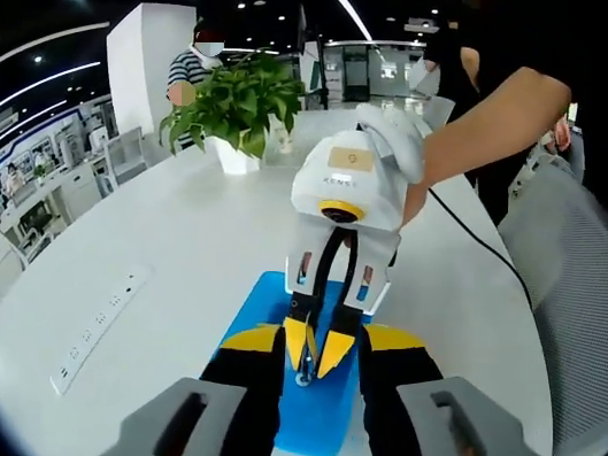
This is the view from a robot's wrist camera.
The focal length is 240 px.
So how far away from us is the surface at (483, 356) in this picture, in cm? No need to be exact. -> 18 centimeters
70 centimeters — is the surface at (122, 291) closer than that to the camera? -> yep
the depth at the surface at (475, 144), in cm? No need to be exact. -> 19 centimeters
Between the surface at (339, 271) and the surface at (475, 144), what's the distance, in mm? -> 232 millimeters
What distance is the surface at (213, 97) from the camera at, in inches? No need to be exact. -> 19 inches
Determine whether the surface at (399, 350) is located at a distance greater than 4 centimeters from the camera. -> yep
